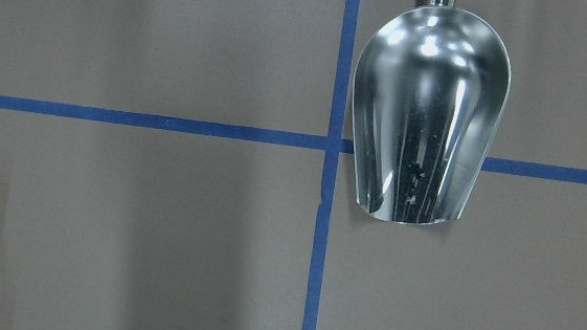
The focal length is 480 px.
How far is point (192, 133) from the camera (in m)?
0.362
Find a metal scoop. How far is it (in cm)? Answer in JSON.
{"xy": [429, 125], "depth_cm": 30.4}
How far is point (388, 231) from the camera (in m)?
0.351
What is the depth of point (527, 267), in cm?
34.3
